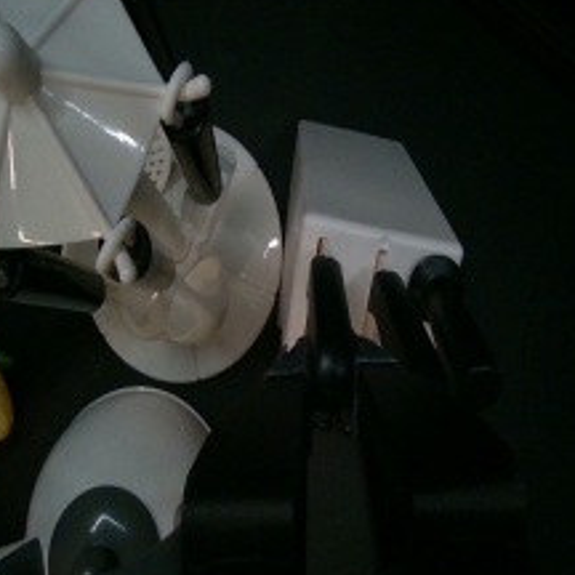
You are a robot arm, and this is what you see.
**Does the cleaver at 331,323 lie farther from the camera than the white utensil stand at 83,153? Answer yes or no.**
yes

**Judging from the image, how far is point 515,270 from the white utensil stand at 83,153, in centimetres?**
29.0 cm

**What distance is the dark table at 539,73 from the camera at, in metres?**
0.309 m

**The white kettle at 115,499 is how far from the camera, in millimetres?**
218 mm

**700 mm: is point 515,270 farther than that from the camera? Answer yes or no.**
no

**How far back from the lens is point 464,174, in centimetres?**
30.1 cm

